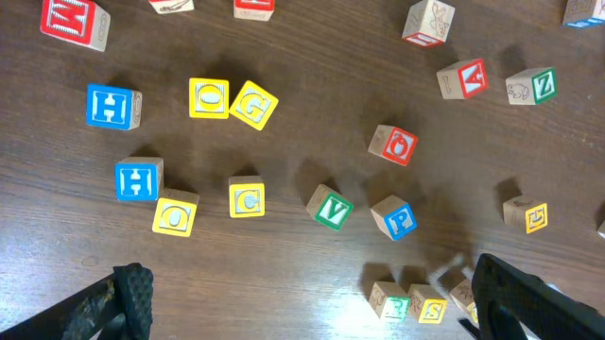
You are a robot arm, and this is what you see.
The yellow cube at x=255, y=103: how wide, in cm? A rough figure will do.
3

So how far is the green-bordered cube at x=328, y=207 from the yellow cube at x=255, y=103, in cm? A rough figure will do.
11

Edge to edge, how wide is the green-bordered cube at x=328, y=207, in cm? A rough figure will do.
4

Depth reading at the yellow cube at x=255, y=103, in cm? A rough figure will do.
25

